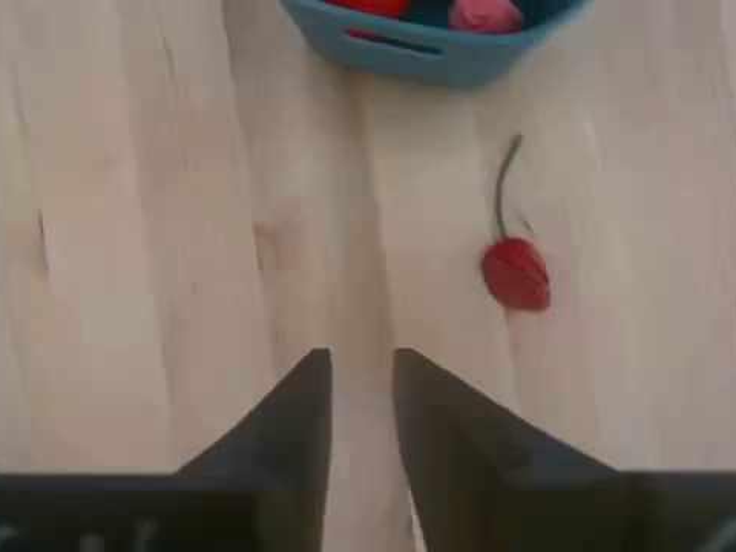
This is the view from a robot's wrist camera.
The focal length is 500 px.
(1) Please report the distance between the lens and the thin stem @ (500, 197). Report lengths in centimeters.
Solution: Somewhere near 19.7 centimeters.
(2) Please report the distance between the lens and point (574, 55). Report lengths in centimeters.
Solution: Somewhere near 19.7 centimeters.
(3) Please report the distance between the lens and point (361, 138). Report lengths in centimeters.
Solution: Somewhere near 20.0 centimeters.
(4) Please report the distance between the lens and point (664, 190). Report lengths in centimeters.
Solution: Somewhere near 19.5 centimeters.
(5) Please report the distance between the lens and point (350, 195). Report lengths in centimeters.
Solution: Somewhere near 20.0 centimeters.
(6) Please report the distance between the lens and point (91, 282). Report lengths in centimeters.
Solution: Somewhere near 20.6 centimeters.
